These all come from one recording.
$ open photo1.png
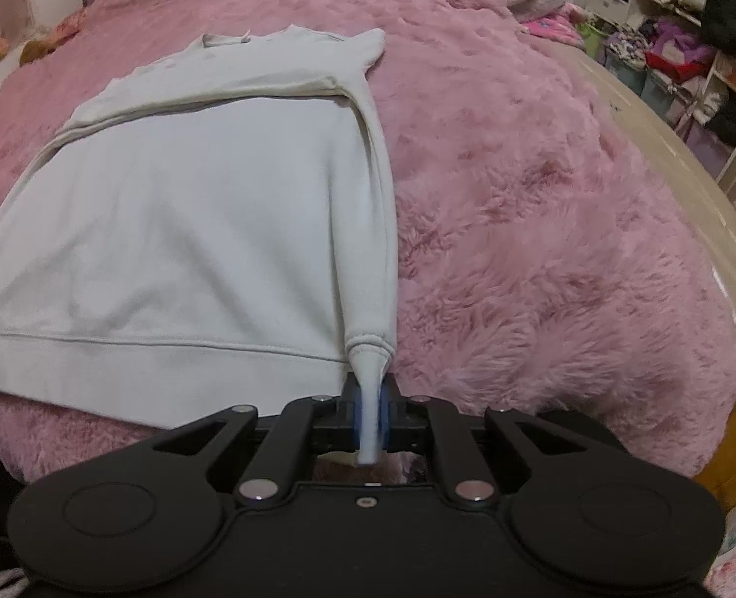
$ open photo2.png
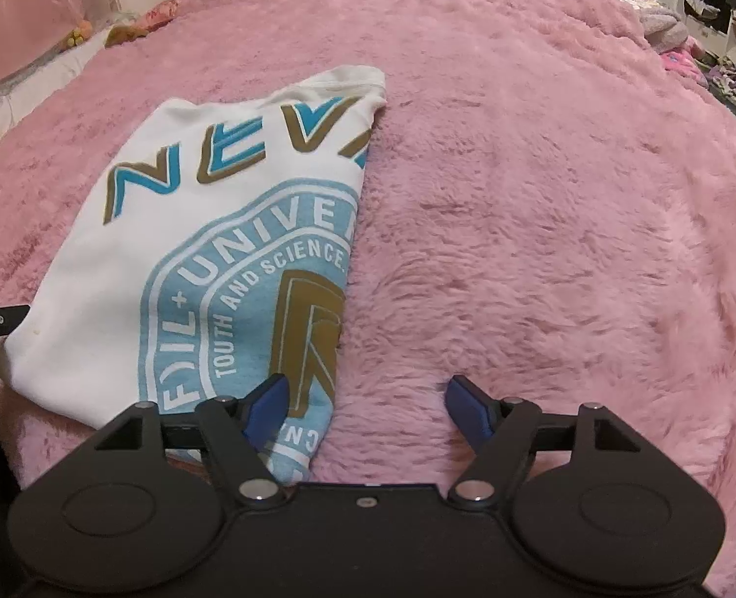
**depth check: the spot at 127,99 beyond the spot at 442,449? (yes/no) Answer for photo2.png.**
yes

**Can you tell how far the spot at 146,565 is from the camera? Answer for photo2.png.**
34 mm

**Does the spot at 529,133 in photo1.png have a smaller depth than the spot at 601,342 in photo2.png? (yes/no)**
no

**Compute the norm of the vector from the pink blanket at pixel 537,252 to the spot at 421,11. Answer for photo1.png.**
707 mm

